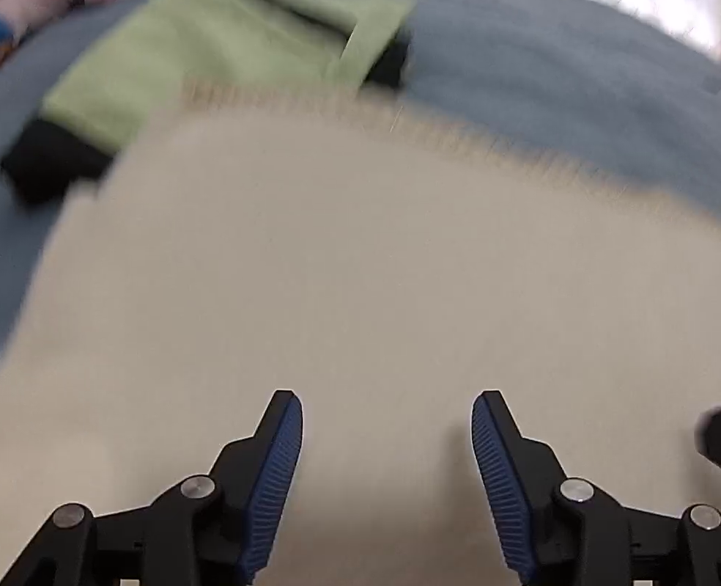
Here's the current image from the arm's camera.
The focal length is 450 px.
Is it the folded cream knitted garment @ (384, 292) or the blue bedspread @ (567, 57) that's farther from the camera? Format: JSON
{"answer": "blue bedspread"}
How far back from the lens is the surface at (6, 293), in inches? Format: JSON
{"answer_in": 8.0}
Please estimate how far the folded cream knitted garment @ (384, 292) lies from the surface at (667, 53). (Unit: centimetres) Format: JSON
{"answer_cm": 84.0}
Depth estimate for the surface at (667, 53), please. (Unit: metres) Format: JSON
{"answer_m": 0.617}
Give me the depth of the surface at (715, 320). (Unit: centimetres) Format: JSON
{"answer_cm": 21.8}
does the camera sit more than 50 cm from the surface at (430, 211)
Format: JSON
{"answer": false}
